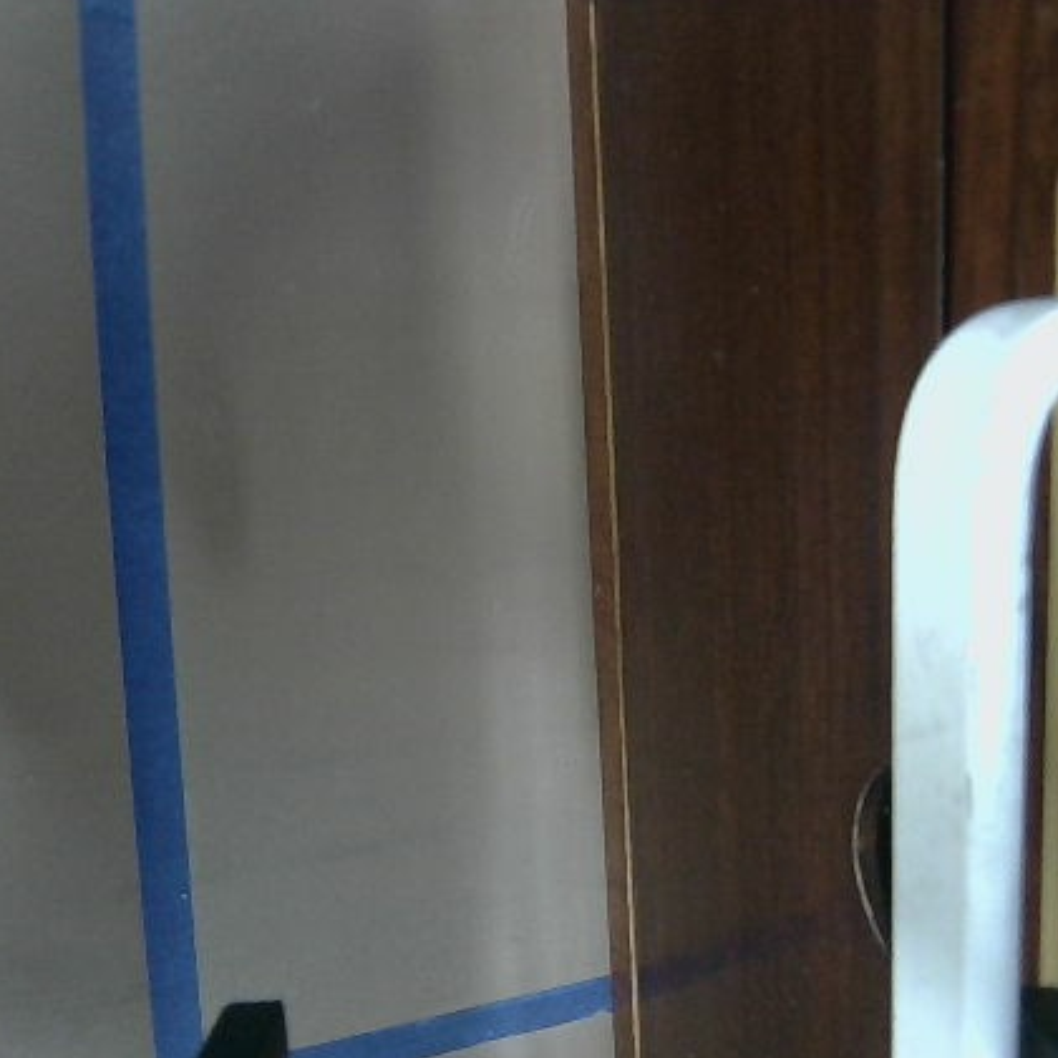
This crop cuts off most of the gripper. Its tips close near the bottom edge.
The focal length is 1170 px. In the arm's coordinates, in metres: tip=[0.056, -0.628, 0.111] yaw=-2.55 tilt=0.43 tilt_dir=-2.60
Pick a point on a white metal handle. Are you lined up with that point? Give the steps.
White metal handle: pixel (966, 749)
Going straight down, the gripper lands at: (387, 796)
Offset right in the image ≈ 0.015 m
Offset up in the image ≈ 0.047 m
Image right, in the arm's axes = (cos(yaw), sin(yaw)) = (cos(-2.55), sin(-2.55)) = (-0.830, -0.558)
Image up, in the arm's axes = (-sin(yaw), cos(yaw)) = (0.558, -0.830)
Move = offset right × image right + offset up × image up = 0.015 × (-0.830, -0.558) + 0.047 × (0.558, -0.830) = (0.014, -0.047) m
New position = tip + move = (0.056, -0.628) + (0.014, -0.047) = (0.070, -0.675) m
Distance to move = √(0.014² + (-0.047)²) = 0.049 m
Lined up (within 0.02 m)? 0.049 ≥ 0.02, so no
